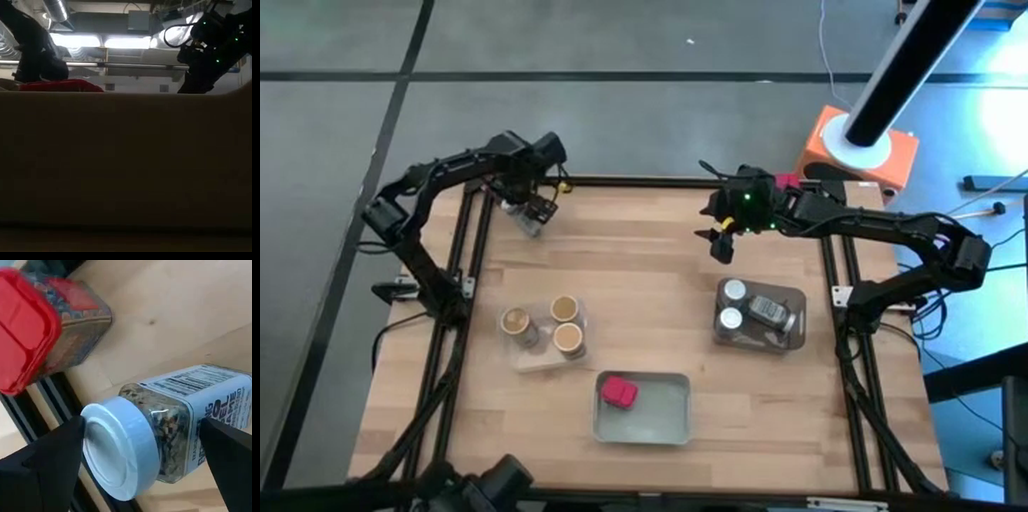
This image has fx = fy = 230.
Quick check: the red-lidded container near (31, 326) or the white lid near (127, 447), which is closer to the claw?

The white lid.

